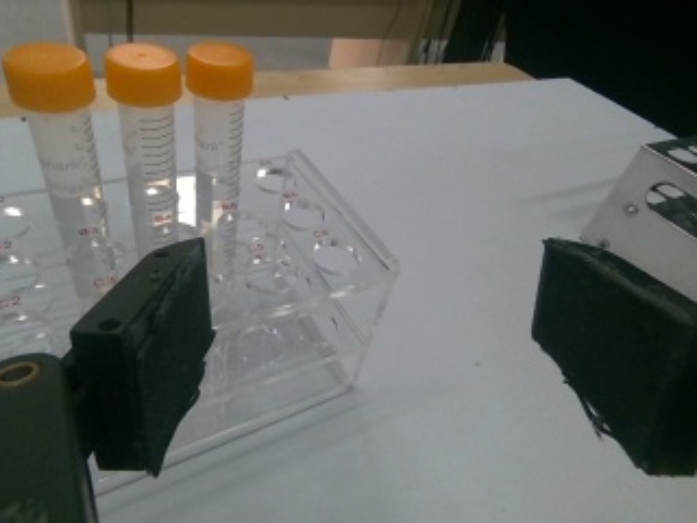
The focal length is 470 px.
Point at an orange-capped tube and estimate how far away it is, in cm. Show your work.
Position in the image: (221, 62)
Edges: (221, 42), (221, 280)
Apparent size = 280 - 42 = 238 px
Physical size: about 7.5 cm
Distance = focal length * physical size / apparent size = 470 * 7.5 / 238 = 14.8 cm
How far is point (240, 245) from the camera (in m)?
0.16
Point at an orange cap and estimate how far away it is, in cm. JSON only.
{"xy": [46, 68], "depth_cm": 12.0}
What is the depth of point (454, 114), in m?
0.45
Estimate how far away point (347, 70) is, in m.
0.54
